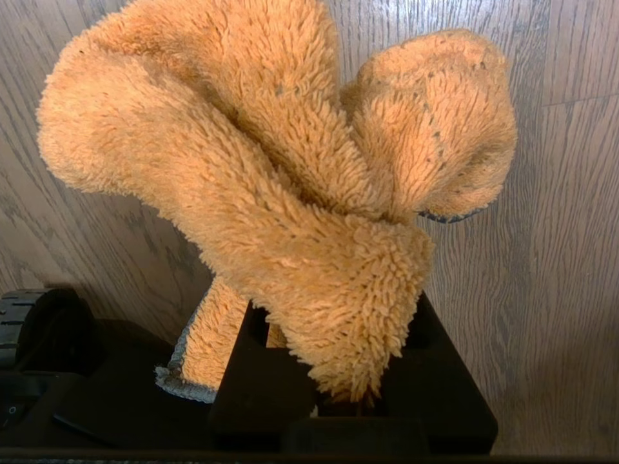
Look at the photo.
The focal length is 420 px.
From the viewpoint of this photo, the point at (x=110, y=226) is forty-seven centimetres away.
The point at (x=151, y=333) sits fifty-five centimetres from the camera.
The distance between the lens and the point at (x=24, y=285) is fifty-one centimetres.
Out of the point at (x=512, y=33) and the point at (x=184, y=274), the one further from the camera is the point at (x=184, y=274).
